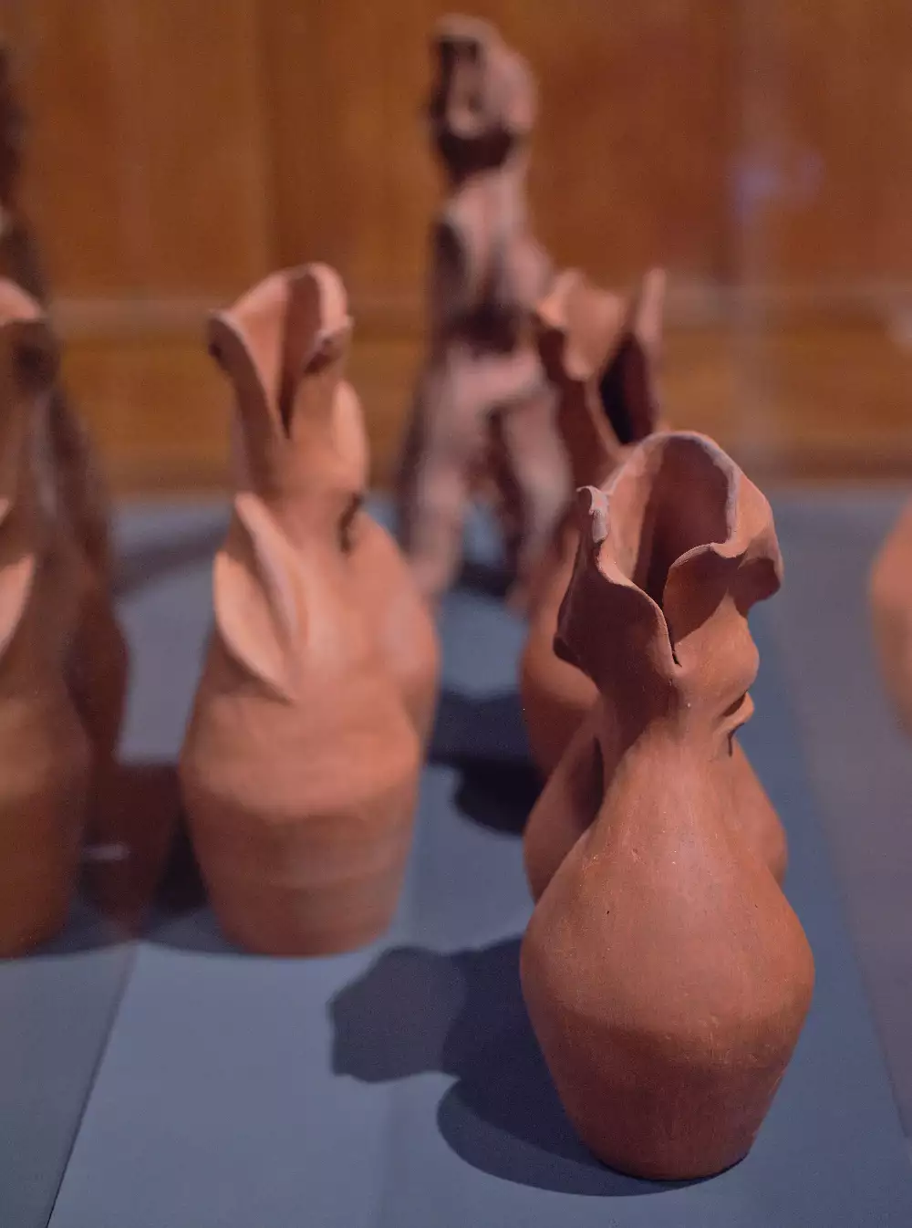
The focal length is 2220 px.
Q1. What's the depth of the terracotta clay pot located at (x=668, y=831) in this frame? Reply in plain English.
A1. Its depth is about 0.329 metres.

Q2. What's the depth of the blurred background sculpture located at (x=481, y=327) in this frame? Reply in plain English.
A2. Its depth is about 0.554 metres.

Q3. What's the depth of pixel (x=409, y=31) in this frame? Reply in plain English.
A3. Its depth is about 0.677 metres.

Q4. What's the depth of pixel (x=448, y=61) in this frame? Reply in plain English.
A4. Its depth is about 0.535 metres.

